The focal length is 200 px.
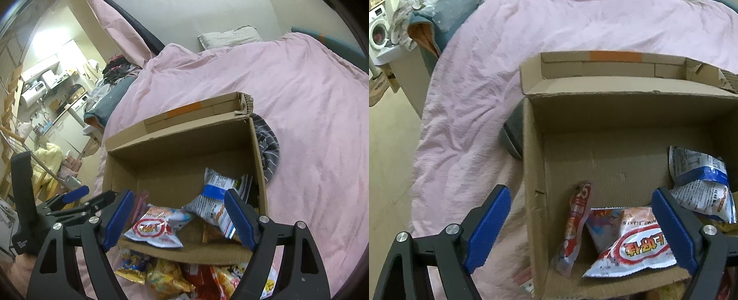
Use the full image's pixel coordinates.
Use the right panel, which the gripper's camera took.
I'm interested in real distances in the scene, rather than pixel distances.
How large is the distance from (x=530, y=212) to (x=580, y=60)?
0.27 m

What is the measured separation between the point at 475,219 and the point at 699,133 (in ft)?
1.06

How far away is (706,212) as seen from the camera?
17.8cm

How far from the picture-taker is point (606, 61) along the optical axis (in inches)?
12.49

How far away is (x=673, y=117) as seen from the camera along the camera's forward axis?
0.22m

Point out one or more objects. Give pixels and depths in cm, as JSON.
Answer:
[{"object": "pink duvet", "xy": [580, 31], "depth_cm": 53.6}]

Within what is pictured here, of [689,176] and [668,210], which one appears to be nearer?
[668,210]

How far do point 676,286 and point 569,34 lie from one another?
23.49 inches

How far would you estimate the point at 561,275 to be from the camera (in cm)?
18.1

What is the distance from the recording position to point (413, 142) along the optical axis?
3.265ft

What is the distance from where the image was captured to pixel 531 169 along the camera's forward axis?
0.17m

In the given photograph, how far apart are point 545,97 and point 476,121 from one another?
21.6 cm

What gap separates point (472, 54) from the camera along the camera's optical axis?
0.36 meters

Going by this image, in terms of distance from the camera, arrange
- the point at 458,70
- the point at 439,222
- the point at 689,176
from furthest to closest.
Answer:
the point at 458,70 > the point at 439,222 > the point at 689,176

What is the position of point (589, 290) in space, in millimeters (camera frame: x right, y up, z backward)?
(26, -125, -141)

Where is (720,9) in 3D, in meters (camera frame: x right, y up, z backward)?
(0.886, 0.764, -0.585)

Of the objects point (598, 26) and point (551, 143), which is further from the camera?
point (598, 26)

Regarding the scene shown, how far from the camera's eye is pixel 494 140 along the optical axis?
0.32 m
